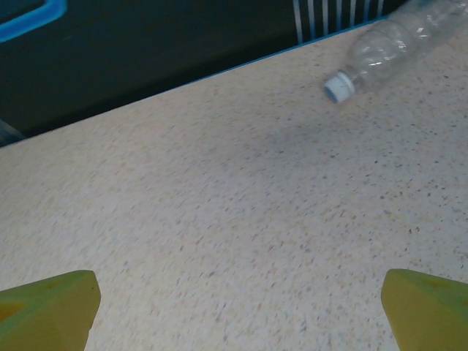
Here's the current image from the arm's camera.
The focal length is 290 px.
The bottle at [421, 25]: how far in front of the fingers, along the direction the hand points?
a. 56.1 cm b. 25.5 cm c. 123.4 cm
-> b
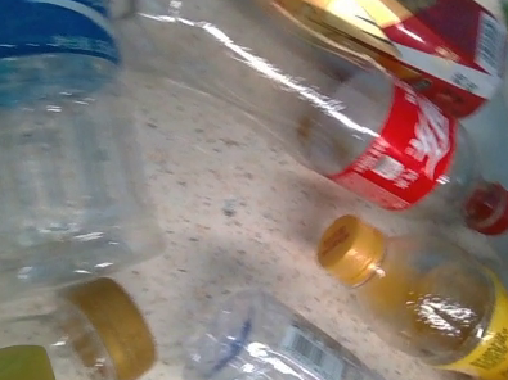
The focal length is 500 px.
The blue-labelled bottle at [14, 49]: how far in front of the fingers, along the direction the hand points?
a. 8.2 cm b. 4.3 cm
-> a
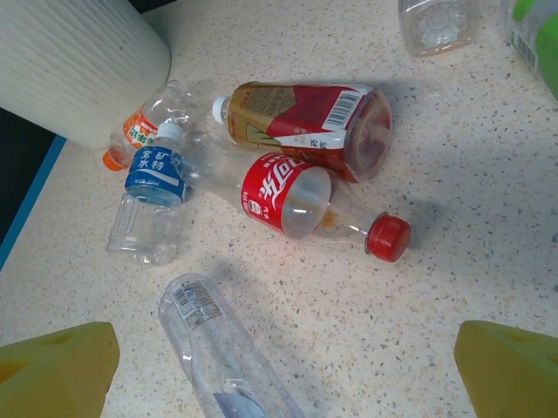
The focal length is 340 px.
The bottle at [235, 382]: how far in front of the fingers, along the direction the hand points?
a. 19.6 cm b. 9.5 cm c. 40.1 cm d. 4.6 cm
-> b
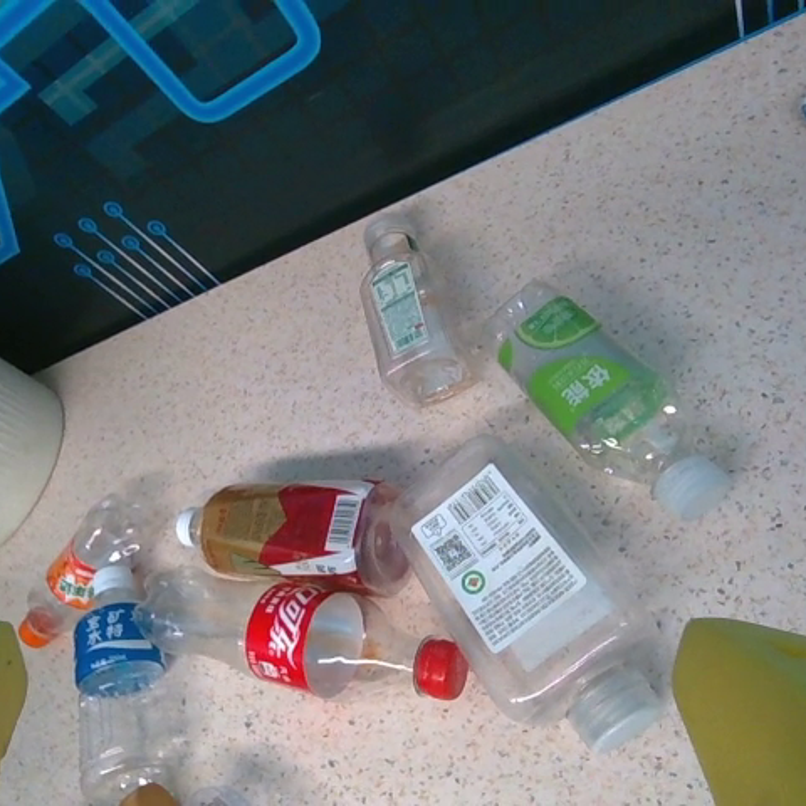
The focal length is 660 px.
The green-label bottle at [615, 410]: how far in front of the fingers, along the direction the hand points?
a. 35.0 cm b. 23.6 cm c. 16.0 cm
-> b
